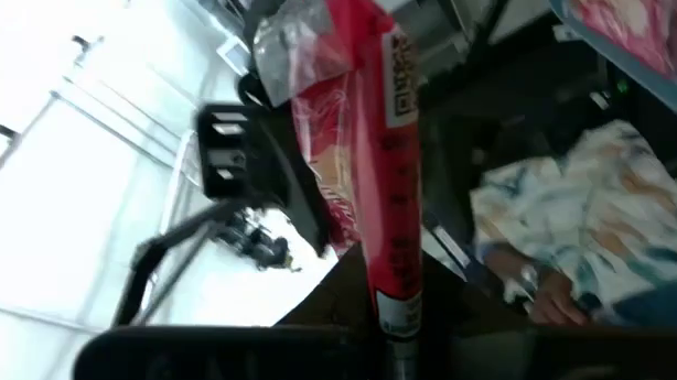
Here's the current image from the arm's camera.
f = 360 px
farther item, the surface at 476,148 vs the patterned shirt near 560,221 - The patterned shirt near 560,221.
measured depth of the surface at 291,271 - 11 ft.
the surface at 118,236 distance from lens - 7 ft.
